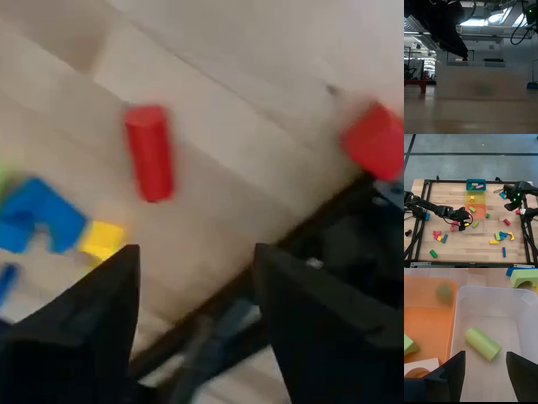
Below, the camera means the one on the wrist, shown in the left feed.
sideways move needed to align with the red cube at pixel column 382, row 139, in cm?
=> That's 11.3 cm right.
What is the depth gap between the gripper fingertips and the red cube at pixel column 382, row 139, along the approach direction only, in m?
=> Approximately 0.109 m.
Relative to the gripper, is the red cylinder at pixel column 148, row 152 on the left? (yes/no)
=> yes
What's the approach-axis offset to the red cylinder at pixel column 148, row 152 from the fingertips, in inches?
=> About 5.4 in along the axis.
